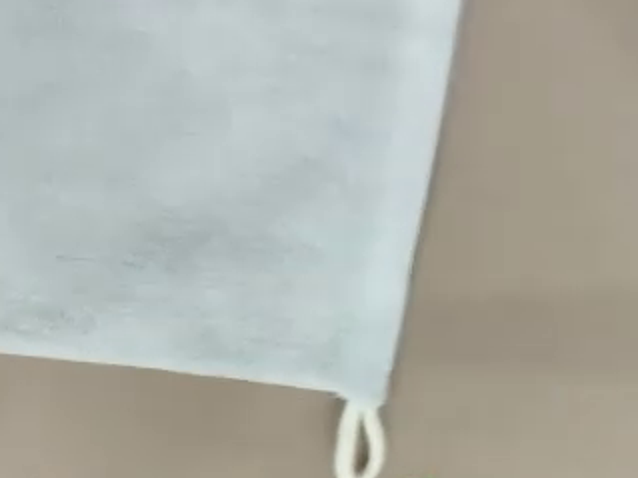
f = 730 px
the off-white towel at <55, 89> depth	22.7cm
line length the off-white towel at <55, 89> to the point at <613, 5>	18.8cm
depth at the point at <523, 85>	23.1cm
